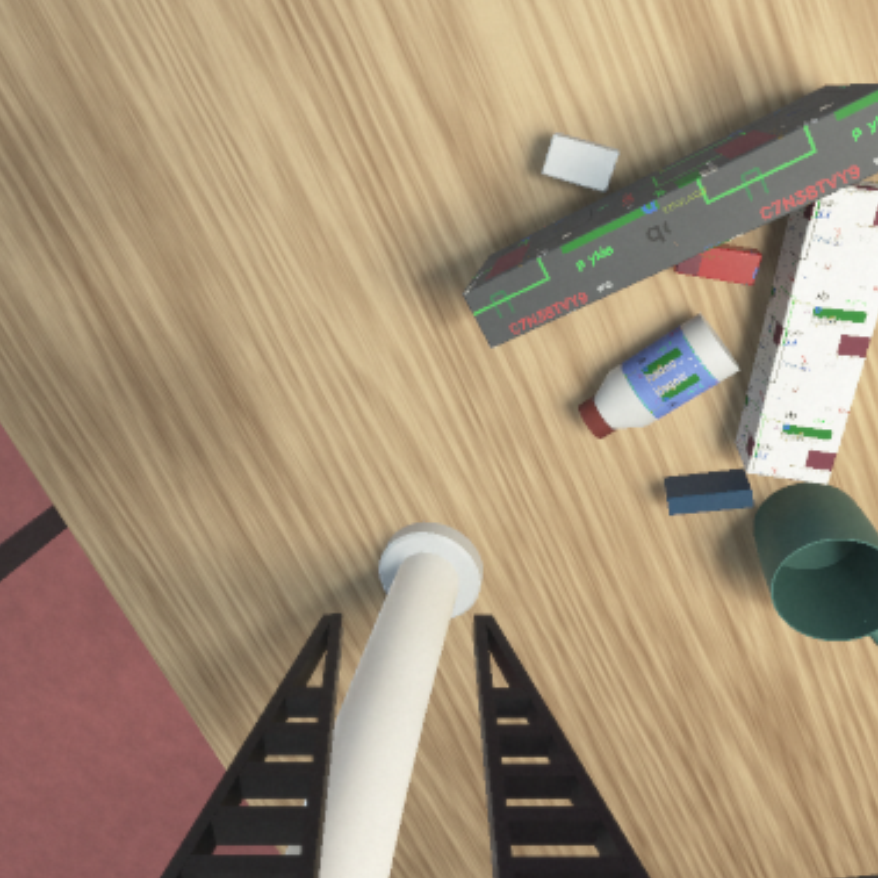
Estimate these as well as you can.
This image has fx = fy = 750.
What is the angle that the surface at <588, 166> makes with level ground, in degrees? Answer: 0 deg
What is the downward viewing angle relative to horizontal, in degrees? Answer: 63 deg
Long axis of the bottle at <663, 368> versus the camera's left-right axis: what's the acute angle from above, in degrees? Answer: 40 deg
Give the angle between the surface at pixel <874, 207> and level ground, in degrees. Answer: 0 deg
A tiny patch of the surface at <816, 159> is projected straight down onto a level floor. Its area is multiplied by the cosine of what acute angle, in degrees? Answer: 0 deg
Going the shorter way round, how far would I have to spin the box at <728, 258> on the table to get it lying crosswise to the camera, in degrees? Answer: 8 deg
